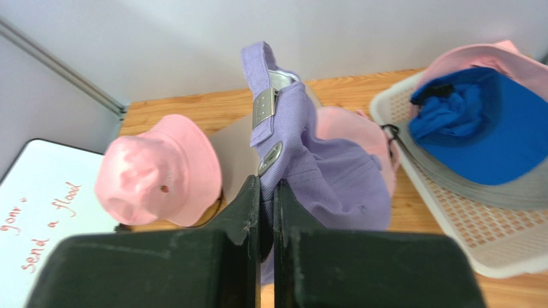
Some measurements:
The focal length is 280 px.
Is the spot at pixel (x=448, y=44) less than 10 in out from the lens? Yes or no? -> no
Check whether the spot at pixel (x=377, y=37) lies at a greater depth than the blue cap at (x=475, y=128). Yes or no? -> yes
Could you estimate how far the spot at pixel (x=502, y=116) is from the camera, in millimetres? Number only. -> 465
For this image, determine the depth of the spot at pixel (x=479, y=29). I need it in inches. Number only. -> 21.2
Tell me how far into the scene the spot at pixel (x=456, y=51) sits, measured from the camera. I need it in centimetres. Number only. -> 47.3
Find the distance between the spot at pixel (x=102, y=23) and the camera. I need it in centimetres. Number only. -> 63.8
